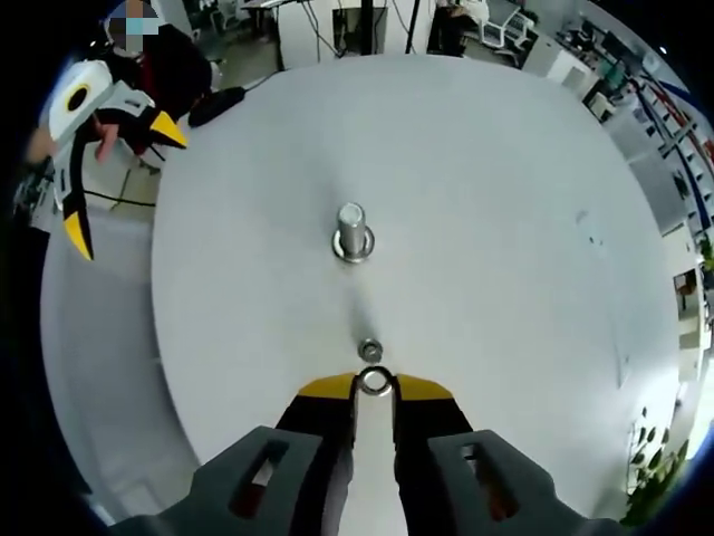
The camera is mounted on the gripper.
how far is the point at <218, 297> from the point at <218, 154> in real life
19.9 centimetres.
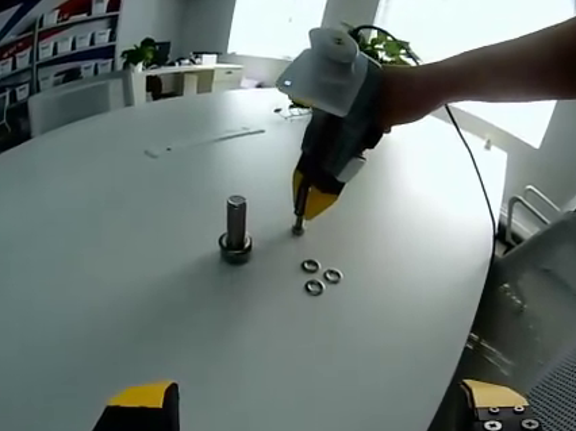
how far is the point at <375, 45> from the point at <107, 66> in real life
467.2 centimetres.
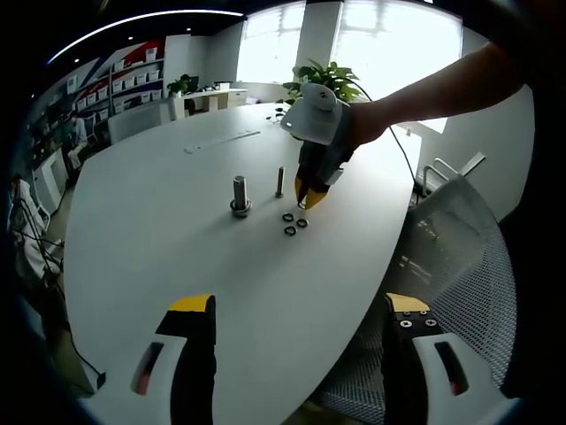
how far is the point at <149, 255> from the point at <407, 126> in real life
275.9 centimetres.
